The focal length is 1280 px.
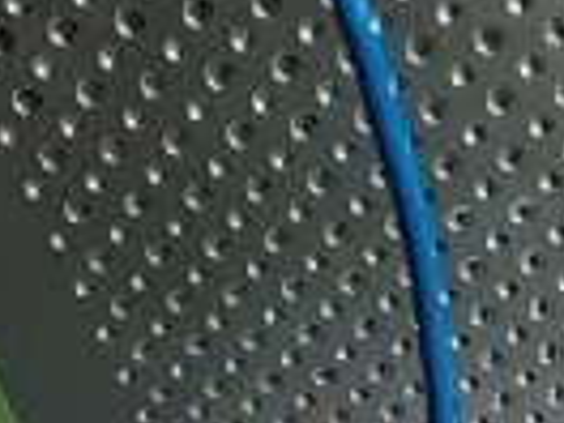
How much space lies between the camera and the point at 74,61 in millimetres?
393

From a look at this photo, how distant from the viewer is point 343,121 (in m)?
0.389

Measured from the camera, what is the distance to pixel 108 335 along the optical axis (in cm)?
45.8

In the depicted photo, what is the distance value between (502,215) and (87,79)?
13.0 cm

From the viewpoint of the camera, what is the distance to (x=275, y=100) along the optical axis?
1.279 ft

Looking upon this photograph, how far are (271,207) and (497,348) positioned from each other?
9.2cm

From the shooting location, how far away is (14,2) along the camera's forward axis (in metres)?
0.389

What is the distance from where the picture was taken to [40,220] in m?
0.431

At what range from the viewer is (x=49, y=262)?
1.446 ft

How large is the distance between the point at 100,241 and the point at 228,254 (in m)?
0.041

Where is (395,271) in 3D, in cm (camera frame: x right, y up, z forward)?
(3.6, -1.9, 41.7)

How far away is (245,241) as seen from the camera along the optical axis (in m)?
0.422

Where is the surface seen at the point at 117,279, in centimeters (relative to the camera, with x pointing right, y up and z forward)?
(-5.4, -2.3, 44.0)

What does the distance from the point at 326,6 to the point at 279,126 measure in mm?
43

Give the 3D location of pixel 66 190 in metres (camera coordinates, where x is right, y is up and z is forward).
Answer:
(-0.067, 0.006, 0.421)

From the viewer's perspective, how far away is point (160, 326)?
45.3cm
